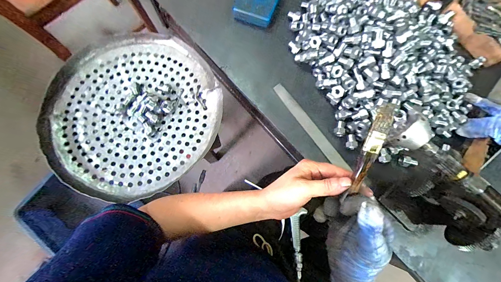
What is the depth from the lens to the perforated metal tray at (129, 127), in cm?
52.0
